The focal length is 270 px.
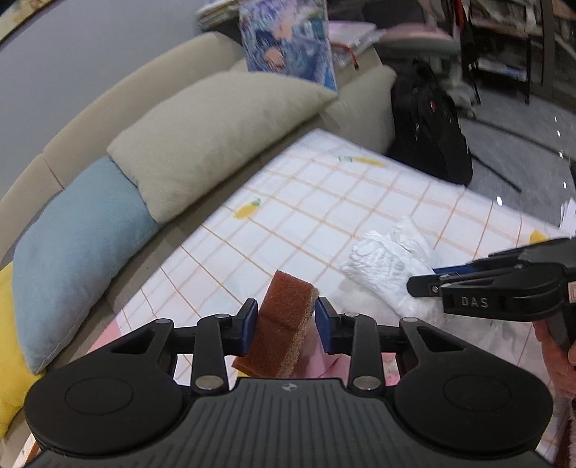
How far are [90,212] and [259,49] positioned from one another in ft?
2.036

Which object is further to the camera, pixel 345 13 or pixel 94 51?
pixel 345 13

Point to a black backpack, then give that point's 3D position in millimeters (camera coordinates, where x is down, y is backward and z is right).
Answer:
(428, 129), at (-299, -610, 381)

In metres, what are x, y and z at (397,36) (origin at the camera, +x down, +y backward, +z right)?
(-0.932, -0.888, 0.503)

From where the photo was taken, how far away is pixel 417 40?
2.767ft

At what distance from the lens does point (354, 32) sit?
2.068 ft

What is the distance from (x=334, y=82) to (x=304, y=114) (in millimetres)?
205

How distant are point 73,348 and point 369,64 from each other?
105.1 cm

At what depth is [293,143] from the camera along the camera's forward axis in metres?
0.503

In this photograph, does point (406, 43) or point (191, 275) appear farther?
point (406, 43)

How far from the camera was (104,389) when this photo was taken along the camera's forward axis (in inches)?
1.87

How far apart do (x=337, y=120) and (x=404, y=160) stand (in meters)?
0.305

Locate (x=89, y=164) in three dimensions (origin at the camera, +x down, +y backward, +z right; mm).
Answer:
(-284, -778, -750)

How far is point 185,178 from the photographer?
40.6cm

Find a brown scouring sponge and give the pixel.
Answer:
(288, 295)

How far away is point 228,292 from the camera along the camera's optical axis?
325 mm

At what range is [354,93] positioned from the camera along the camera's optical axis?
0.642 metres

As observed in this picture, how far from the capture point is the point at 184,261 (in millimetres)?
384
